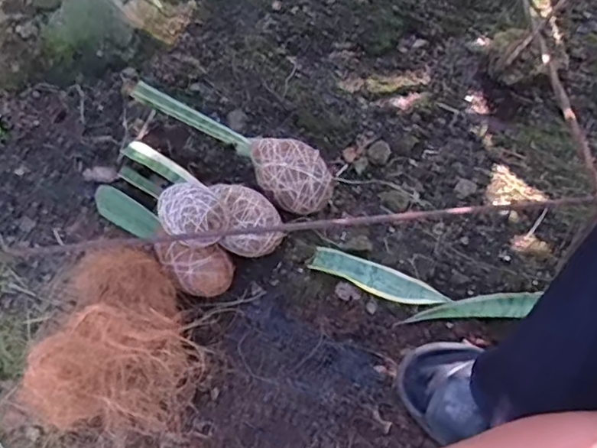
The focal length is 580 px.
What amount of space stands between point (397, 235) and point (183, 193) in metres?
0.27

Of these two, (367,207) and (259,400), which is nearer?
(259,400)

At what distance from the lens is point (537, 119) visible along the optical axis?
0.81m

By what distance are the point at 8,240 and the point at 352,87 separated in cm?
52.1

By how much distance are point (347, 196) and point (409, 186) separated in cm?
8.1

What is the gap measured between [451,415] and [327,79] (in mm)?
508

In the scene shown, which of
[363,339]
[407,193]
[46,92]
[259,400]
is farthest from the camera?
[46,92]

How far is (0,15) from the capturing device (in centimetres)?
91.0

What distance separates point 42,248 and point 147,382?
0.895ft

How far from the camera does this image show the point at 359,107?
2.727 feet

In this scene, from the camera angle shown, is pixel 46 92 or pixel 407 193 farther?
pixel 46 92

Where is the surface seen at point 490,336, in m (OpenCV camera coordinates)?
(0.218, 0.127, 0.656)

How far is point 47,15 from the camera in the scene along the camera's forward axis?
0.89m

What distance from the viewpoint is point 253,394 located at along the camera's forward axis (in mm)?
604

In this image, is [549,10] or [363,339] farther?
[549,10]

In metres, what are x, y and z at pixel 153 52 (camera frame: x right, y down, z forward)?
(-0.228, -0.270, 0.908)

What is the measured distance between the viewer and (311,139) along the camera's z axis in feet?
2.62

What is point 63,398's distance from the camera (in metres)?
0.55

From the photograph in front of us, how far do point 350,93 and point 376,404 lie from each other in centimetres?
44.6

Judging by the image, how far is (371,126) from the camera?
2.643 ft

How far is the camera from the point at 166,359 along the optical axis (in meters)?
0.59

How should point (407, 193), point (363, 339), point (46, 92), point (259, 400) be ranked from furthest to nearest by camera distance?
point (46, 92), point (407, 193), point (363, 339), point (259, 400)

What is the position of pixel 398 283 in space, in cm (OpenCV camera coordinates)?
(11.8, 7.0, 68.0)
